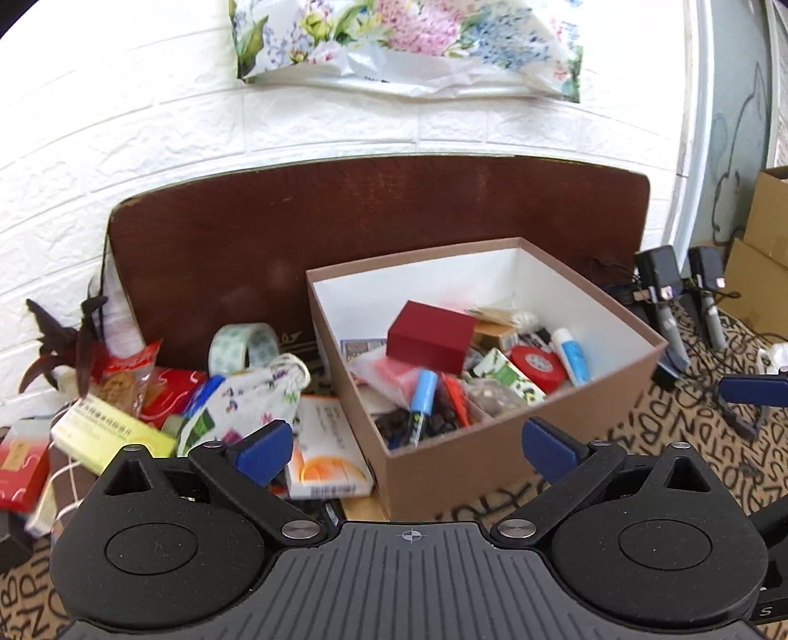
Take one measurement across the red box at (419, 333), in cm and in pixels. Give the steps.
True size ~ 8.2 cm
Endpoints: (390, 326), (469, 347)
Size in pixels = sqrt((469 - 390)**2 + (347 - 326)**2) = 82 px
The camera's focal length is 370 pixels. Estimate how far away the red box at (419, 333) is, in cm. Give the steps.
Distance from the camera = focal length * true size / size in pixels = 370 * 8.2 / 82 = 37.0 cm
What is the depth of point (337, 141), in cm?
37.1
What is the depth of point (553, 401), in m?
0.249
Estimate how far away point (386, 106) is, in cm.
37.0
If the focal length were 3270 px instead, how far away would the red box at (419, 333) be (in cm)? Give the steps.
Distance from the camera = focal length * true size / size in pixels = 3270 * 8.2 / 82 = 327.0 cm
